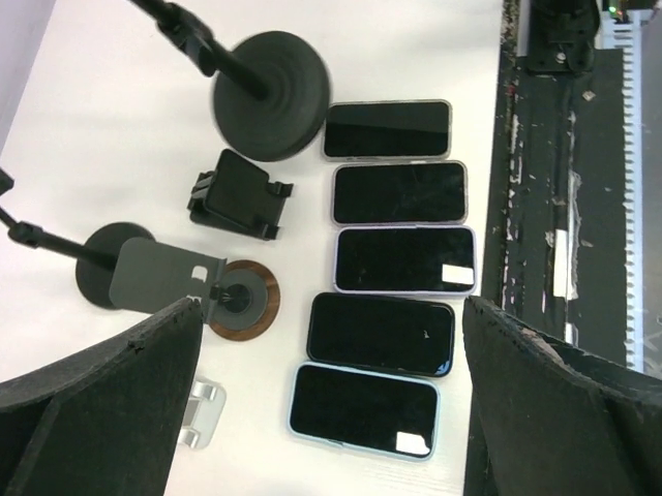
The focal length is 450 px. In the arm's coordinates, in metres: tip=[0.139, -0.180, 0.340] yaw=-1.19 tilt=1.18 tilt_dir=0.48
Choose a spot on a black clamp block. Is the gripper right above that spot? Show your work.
Black clamp block: at (236, 204)
Going straight down, the gripper lands at: (411, 353)
Error right in the image ≈ -0.171 m
Error up in the image ≈ 0.156 m
Image right, in the arm's axes = (cos(yaw), sin(yaw)) = (cos(-1.19), sin(-1.19)) = (0.372, -0.928)
Image up, in the arm's axes = (-sin(yaw), cos(yaw)) = (0.928, 0.372)
Move = error right * image right + error up * image up = -0.171 * (0.372, -0.928) + 0.156 * (0.928, 0.372) = (0.081, 0.217) m
Target = tip + move = (0.139, -0.180) + (0.081, 0.217) = (0.220, 0.037) m
Distance to move = sqrt(0.081^2 + 0.217^2) = 0.232 m
Lined up (within 0.02 m)? 0.232 >= 0.02, so no
